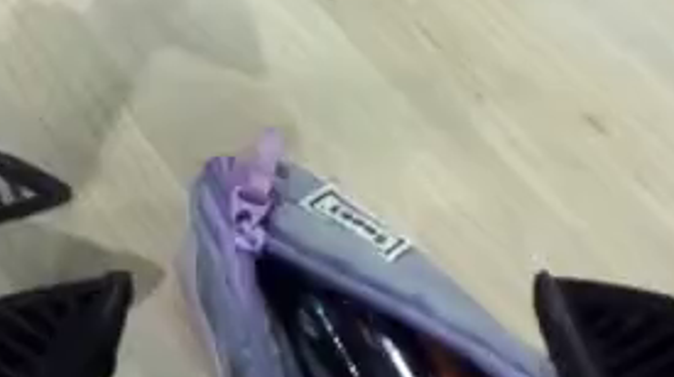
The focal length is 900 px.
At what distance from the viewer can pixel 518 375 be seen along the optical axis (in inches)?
10.45

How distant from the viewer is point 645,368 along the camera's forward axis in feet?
0.47

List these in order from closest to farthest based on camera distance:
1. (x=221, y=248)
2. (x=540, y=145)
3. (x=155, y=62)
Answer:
(x=221, y=248), (x=540, y=145), (x=155, y=62)

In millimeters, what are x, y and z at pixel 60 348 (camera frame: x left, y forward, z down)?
(47, 151, 27)

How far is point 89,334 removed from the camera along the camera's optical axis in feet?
0.53

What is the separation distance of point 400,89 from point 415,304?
150 mm

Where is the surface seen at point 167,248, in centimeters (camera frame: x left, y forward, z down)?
(7.1, 37.6, 2.5)

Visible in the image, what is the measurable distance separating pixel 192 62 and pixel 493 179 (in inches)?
5.74

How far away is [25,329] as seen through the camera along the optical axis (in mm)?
155

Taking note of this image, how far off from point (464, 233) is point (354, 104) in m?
0.08

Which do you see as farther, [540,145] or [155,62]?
[155,62]

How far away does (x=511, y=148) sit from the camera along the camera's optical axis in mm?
379

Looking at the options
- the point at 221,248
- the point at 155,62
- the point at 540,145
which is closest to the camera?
the point at 221,248

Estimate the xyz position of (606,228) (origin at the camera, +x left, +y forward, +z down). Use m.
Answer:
(-0.108, 0.362, 0.016)

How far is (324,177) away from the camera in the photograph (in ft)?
1.25

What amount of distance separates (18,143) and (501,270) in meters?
0.22

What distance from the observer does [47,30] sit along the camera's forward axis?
16.64 inches

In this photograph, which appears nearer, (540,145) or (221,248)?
(221,248)

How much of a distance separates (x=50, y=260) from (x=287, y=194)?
5.46 inches

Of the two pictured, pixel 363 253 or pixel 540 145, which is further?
pixel 540 145

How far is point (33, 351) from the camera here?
0.493 feet

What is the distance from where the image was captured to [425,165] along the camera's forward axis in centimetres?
38.0

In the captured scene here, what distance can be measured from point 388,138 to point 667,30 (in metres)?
0.13
